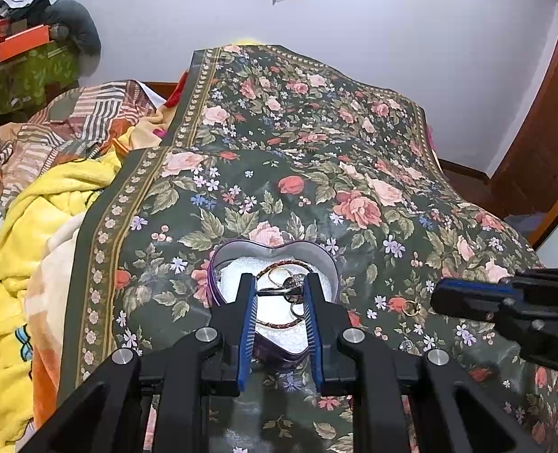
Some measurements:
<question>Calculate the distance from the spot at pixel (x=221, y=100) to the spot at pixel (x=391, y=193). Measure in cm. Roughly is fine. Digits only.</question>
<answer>38</answer>
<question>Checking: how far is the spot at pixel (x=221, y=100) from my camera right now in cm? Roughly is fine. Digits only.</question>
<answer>52</answer>
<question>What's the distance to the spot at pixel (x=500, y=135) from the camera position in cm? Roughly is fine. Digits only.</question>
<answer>164</answer>
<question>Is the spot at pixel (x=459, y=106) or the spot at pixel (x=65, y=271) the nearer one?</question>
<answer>spot at pixel (x=65, y=271)</answer>
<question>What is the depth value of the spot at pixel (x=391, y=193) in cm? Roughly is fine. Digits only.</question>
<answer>34</answer>
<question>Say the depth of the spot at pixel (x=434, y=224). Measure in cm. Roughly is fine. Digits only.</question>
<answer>32</answer>
